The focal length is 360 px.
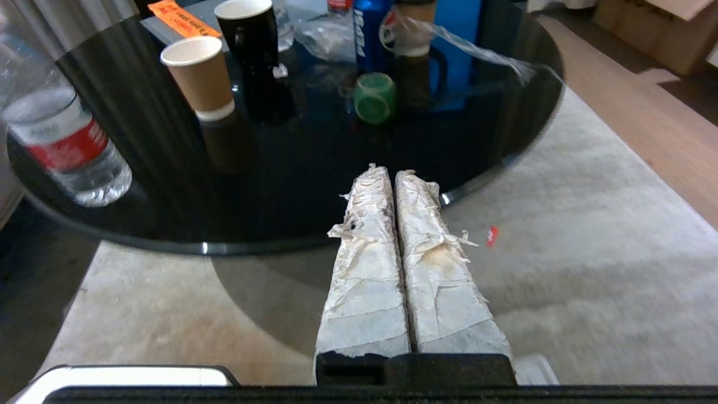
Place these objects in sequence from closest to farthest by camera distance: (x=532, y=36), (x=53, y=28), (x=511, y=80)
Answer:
(x=511, y=80), (x=532, y=36), (x=53, y=28)

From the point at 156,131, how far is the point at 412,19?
1.387ft

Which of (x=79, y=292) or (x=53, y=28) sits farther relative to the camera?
(x=53, y=28)

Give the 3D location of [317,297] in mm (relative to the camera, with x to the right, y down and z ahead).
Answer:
(-94, 209, 811)

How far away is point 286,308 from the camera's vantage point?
31.35 inches

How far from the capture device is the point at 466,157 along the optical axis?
0.446m

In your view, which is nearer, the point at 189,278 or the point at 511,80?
the point at 511,80

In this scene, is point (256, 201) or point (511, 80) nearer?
point (256, 201)

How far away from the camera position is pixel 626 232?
34.40 inches

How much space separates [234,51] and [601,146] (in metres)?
1.066

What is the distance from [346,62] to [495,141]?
1.000 ft

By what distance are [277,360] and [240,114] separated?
1.588 feet

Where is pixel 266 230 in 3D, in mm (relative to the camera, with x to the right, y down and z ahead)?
(-99, 28, 385)

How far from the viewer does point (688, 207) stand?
91.2 cm

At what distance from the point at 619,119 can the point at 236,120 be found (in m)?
1.226

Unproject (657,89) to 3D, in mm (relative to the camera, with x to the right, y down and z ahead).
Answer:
(1055, -405, 1265)

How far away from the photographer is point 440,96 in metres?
0.540

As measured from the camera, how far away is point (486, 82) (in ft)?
1.826

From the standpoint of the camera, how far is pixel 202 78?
48.2cm

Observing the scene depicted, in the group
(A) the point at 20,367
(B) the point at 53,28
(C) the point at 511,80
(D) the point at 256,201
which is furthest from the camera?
(B) the point at 53,28

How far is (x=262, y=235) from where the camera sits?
1.249 ft

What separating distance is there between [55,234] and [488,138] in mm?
1145

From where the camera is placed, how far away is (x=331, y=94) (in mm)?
561
